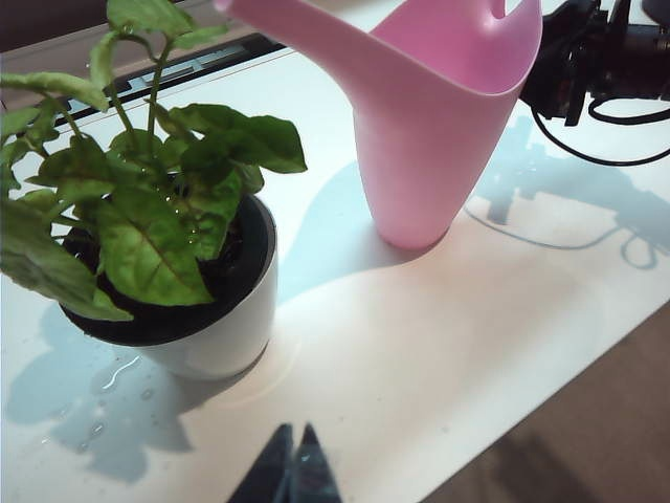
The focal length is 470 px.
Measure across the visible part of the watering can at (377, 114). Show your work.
Physical span ≈ 18.2 cm
Opposite edges: (377, 26), (377, 230)
Span in pixels = 230 - 26 = 204 px
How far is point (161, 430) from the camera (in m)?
0.368
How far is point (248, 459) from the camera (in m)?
0.355
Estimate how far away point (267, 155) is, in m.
0.247
